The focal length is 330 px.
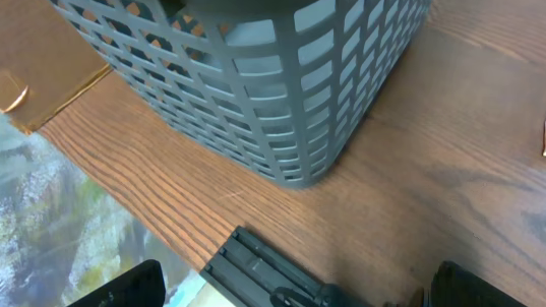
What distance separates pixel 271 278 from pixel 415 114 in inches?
10.08

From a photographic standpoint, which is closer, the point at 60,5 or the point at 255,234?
the point at 60,5

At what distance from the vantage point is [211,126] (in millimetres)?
290

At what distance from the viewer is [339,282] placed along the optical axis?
31.0 cm

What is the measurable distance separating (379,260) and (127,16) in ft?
0.942

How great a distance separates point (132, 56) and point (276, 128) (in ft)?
0.380

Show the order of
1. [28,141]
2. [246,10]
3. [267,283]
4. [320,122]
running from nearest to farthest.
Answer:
[246,10] < [320,122] < [267,283] < [28,141]

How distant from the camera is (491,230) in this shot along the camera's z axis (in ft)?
1.011

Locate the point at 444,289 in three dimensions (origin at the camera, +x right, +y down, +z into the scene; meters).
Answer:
(0.046, 0.036, 0.084)

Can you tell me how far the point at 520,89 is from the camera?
387 mm

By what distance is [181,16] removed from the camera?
0.176 metres

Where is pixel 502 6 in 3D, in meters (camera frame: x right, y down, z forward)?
(0.341, -0.218, 0.468)

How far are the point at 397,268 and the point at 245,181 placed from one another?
0.618 ft

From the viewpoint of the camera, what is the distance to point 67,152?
0.468m

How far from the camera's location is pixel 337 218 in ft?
1.128

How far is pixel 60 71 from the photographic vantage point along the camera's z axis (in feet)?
1.637

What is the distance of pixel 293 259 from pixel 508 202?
228 mm

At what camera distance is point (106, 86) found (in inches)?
20.73

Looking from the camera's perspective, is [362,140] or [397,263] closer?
[397,263]

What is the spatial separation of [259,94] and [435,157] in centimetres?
25.2

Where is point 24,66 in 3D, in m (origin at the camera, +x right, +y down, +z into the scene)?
(-0.333, -0.117, 0.467)

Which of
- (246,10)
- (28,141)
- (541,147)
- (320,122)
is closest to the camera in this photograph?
(246,10)
